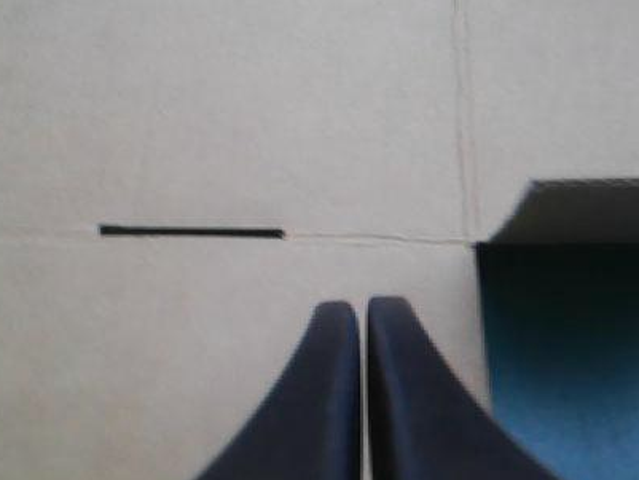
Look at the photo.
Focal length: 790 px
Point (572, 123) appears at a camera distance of 0.286 m.
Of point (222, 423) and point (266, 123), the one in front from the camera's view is point (222, 423).
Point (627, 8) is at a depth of 0.312 m.
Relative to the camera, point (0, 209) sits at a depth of 0.265 m.
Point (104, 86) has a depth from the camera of 0.284 m.
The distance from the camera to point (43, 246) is 0.260 m.
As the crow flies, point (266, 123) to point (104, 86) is 0.060 m.
